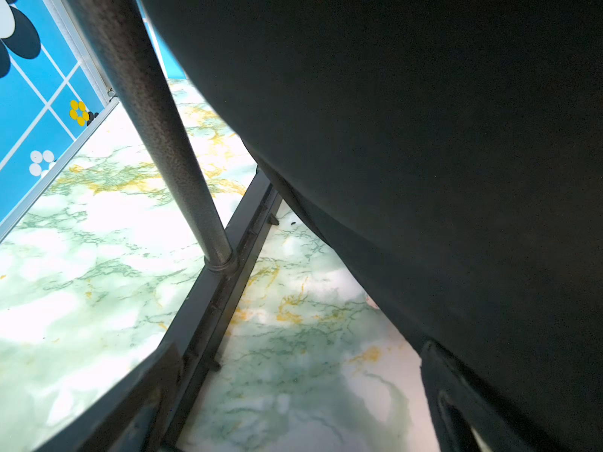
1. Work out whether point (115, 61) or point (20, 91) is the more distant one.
point (20, 91)
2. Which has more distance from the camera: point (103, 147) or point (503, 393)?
point (103, 147)
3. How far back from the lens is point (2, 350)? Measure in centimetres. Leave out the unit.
15.2
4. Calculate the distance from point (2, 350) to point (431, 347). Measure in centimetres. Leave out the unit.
23.6
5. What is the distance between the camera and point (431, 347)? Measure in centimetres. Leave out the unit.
9.2
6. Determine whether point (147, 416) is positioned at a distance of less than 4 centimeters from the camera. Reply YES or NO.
NO
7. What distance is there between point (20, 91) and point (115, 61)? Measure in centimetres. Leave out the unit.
32.4
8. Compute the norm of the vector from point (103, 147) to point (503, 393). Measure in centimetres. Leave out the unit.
35.7
